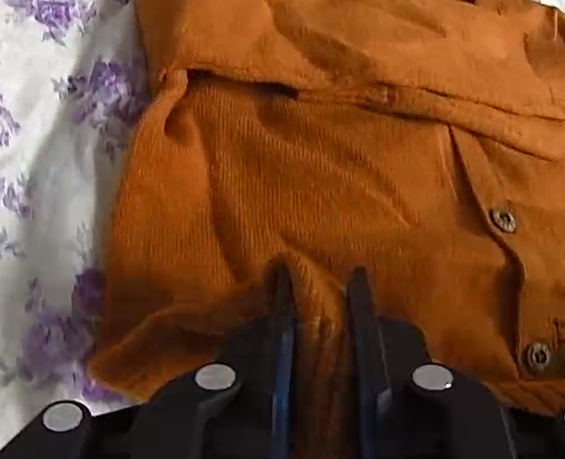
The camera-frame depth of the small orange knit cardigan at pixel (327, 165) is 193 millimetres.
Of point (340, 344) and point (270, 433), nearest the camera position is point (270, 433).
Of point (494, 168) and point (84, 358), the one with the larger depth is point (494, 168).
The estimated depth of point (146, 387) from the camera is 134 millimetres.
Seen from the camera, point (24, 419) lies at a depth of 126 millimetres.
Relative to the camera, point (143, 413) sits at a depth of 74 millimetres.
